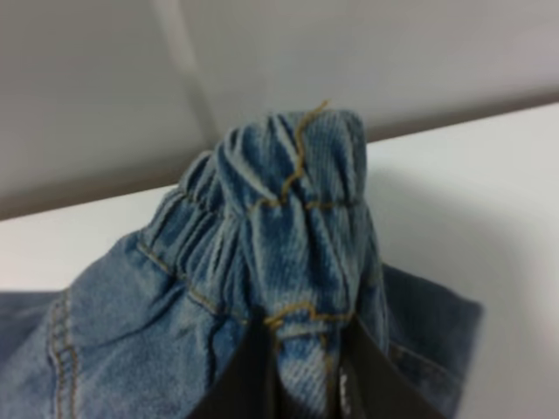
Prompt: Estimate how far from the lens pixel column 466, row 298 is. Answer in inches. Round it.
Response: Roughly 11 in

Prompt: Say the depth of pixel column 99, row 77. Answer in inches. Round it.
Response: Roughly 10 in

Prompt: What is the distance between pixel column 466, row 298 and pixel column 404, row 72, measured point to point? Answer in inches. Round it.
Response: Roughly 5 in

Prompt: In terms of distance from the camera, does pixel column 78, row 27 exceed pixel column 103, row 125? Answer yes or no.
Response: No

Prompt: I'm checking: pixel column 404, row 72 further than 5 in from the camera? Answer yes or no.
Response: Yes

